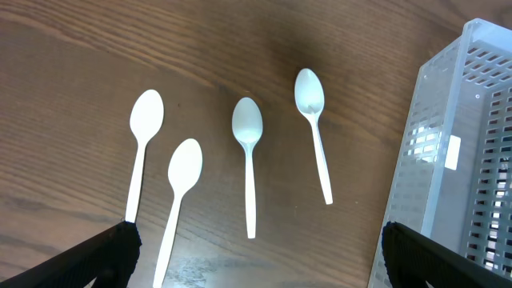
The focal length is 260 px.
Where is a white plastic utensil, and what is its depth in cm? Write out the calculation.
Location: (248, 121)
Opposite edges: (247, 98), (247, 234)
Size in the image = 234 - 98 = 136 px
True size ≈ 16.4 cm
Depth = focal length * true size / size in the image = 260 * 16.4 / 136 = 31.4 cm
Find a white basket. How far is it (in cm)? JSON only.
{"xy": [450, 198], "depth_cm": 33.0}
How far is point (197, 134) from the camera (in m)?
0.314
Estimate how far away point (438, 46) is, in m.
0.367
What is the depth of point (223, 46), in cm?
33.5
